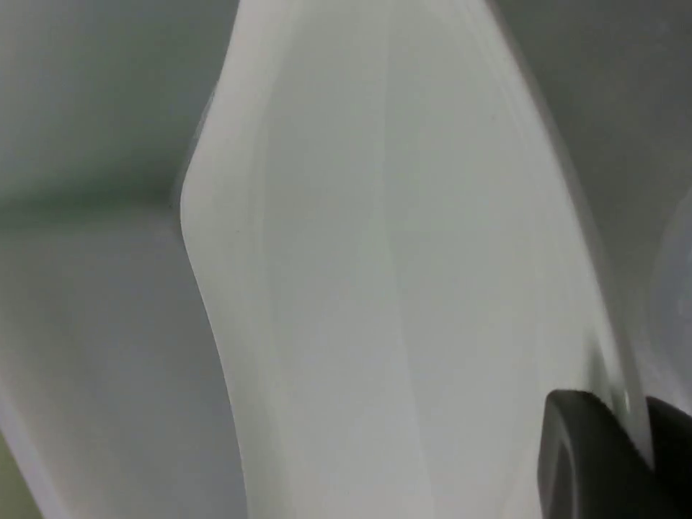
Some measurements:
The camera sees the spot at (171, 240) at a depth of 0.46 m.
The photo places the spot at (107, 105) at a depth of 0.39 m.
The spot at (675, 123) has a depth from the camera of 0.25 m.
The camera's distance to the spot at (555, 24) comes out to 0.28 m.
